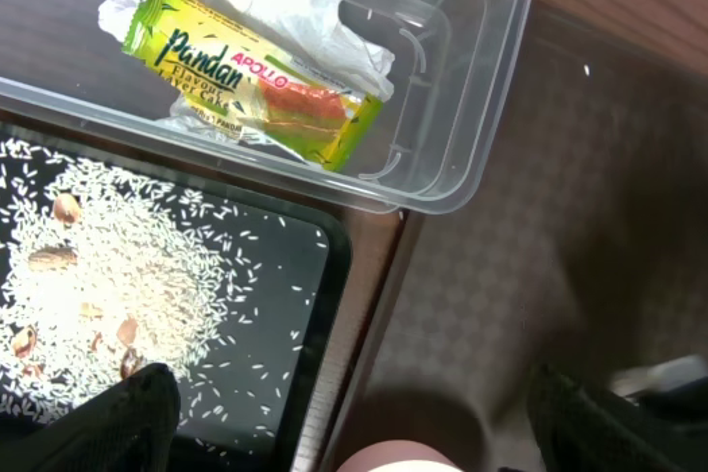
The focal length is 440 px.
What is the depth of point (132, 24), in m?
0.22
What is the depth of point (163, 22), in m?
0.22
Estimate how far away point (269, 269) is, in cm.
28.6
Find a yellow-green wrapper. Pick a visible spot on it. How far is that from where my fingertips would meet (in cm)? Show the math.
Where the fingertips would meet: at (344, 385), depth ≈ 9.5 cm
Yellow-green wrapper: at (247, 85), depth ≈ 24.6 cm
Ahead = object depth - fingertip depth = 24.6 - 9.5 = 15.1 cm
Right of the fingertips ≈ -5.6 cm
Down from the fingertips ≈ -11.5 cm
Total distance = √(ahead² + right² + down²) = √(15.1² + (-5.6)² + (-11.5)²) = 19.8 cm
